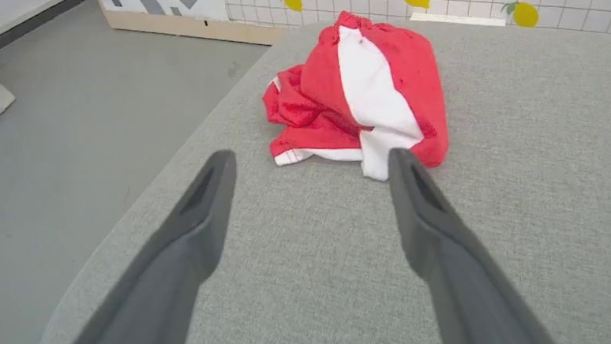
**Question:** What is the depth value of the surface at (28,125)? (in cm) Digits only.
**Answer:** 109.4

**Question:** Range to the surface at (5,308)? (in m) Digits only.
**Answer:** 0.708

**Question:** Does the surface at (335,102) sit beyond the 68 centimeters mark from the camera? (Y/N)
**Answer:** N.

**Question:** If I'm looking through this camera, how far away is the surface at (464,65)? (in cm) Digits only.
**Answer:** 38.1

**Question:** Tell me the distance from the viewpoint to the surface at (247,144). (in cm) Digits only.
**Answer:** 35.5

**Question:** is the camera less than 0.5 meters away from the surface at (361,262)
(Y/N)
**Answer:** Y.

